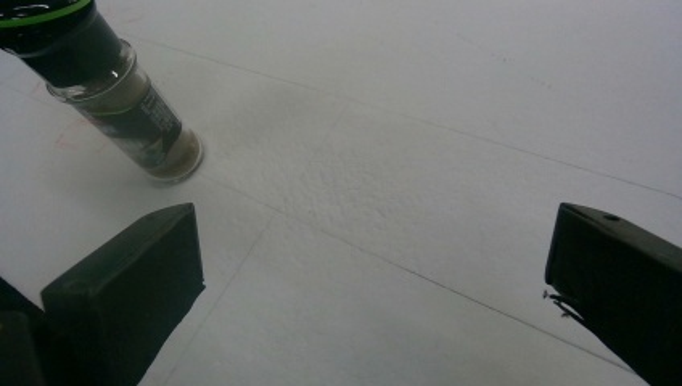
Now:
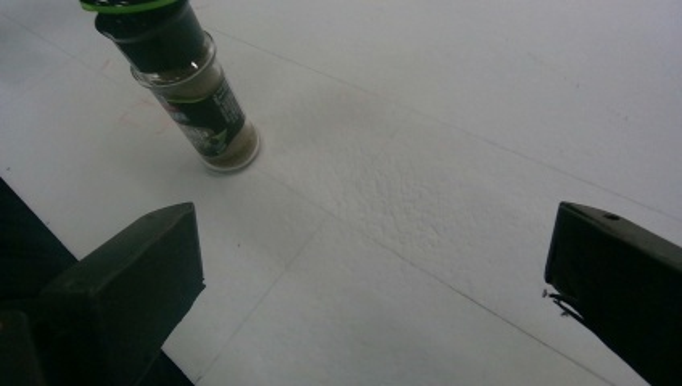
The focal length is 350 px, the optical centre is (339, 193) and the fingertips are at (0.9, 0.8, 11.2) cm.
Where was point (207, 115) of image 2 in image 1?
[137, 125]
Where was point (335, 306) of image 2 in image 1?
[288, 300]
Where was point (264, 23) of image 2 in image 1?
[199, 29]
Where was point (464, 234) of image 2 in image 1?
[408, 213]
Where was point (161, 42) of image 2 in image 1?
[72, 53]
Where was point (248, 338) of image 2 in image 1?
[205, 344]
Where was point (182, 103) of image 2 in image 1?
[108, 115]
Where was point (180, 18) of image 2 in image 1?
[89, 27]
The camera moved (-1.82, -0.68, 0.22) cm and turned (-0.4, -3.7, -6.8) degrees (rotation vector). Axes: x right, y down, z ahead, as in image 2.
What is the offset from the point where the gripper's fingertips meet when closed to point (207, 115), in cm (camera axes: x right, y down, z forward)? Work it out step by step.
Same point in image 1: (137, 125)
Lens distortion: small
Without the rotation = (137, 125) rotated by (0.4, 3.7, 6.8) degrees = (175, 103)
Disparity in x = 175 - 207 = -32 px
Pixels from centre = 175 - 339 = -164 px
Depth = (focal length * move right - pixels from centre * move ahead) / disparity = (350 * (-1.82) - (-164) * 0.22) / (-32) = (-637 - (-36.08)) / (-32) = -600.92 / (-32) = 18.8 cm
Right of the camera = (x - centre x) * depth / focal length = (207 - 339) * 18.8 / 350 = -7.1 cm
Down from the camera = (y - centre y) * depth / focal length = (115 - 193) * 18.8 / 350 = -4.2 cm
Offset = (right, down, depth) - fingertips = (-7.1, -4.2, 18.8) - (0.9, 0.8, 11.2) = (-8.0, -5.0, 7.6) cm
Between the fingers? no
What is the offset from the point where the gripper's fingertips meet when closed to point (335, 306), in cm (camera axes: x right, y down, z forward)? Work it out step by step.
Same point in image 1: (288, 300)
Lens distortion: small
Without the rotation = (288, 300) rotated by (0.4, 3.7, 6.8) degrees = (299, 291)
Disparity in x = 299 - 335 = -36 px
Pixels from centre = 299 - 339 = -40 px
Depth = (focal length * move right - pixels from centre * move ahead) / disparity = (350 * (-1.82) - (-40) * 0.22) / (-36) = (-637 - (-8.8)) / (-36) = -628.2 / (-36) = 17.5 cm
Right of the camera = (x - centre x) * depth / focal length = (335 - 339) * 17.5 / 350 = -0.2 cm
Down from the camera = (y - centre y) * depth / focal length = (306 - 193) * 17.5 / 350 = 5.7 cm
Offset = (right, down, depth) - fingertips = (-0.2, 5.7, 17.5) - (0.9, 0.8, 11.2) = (-1.1, 4.9, 6.3) cm
Between the fingers? no
